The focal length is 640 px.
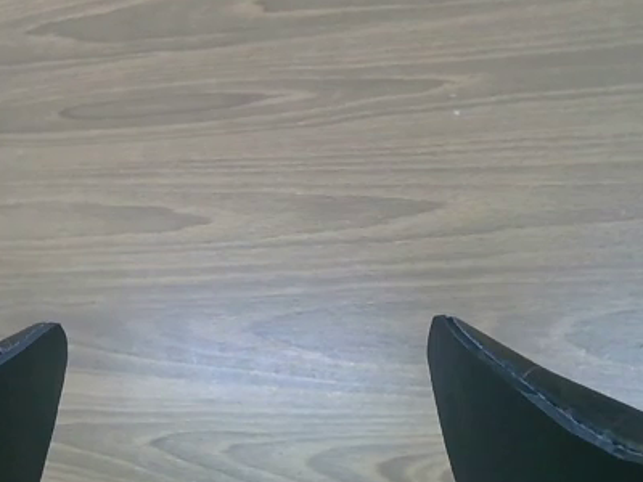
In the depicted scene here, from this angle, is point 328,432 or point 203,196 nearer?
point 328,432

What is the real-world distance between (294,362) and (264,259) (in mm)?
61

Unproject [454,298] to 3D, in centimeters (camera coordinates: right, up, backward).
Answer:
(6.5, -2.8, -32.2)

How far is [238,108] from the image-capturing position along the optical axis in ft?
1.286

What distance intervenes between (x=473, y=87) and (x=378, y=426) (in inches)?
7.37

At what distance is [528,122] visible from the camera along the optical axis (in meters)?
0.340

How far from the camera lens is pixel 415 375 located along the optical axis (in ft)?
1.032

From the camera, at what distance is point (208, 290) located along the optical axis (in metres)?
0.360

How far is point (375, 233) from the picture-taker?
344 mm

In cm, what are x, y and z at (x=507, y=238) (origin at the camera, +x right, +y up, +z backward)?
(9.1, 0.1, -32.4)

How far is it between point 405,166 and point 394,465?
15.5 cm

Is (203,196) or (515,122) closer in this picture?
(515,122)

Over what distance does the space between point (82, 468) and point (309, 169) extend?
21.3 centimetres

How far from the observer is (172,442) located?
13.27 inches

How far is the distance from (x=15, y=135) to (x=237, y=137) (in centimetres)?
17.6

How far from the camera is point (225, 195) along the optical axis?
37.6cm

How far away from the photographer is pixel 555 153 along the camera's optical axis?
331mm

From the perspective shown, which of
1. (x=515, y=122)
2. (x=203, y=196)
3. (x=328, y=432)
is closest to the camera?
(x=328, y=432)

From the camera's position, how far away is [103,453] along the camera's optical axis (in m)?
0.346

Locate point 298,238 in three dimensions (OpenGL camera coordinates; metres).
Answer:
(-0.013, 0.001, -0.355)

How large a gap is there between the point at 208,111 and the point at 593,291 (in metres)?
0.242

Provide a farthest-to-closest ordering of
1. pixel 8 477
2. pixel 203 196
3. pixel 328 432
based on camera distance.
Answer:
pixel 203 196
pixel 328 432
pixel 8 477

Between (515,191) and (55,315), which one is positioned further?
(55,315)
